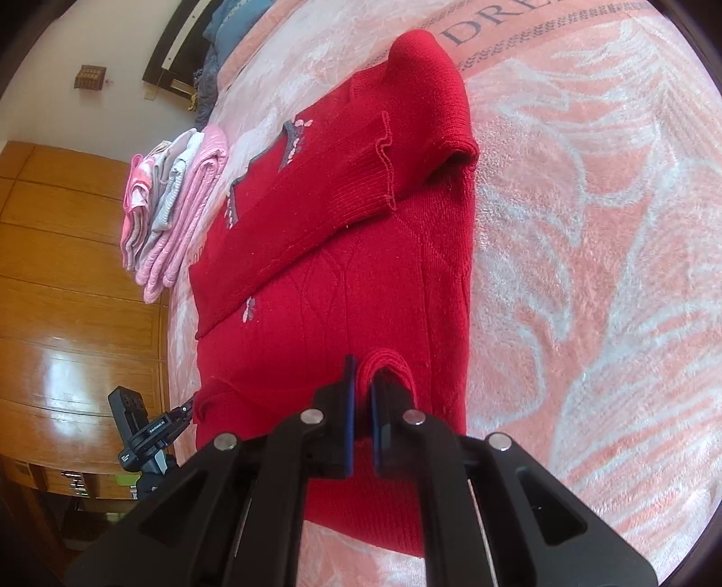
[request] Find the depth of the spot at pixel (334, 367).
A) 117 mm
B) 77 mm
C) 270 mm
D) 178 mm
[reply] D
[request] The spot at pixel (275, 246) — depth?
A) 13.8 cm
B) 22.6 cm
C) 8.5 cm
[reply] B
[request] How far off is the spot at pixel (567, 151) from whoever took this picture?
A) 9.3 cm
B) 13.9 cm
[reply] A
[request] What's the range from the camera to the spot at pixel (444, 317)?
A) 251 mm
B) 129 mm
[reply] B
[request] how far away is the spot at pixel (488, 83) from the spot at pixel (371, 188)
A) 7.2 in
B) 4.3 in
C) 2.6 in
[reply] B
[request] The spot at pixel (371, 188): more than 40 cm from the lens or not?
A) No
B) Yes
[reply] A
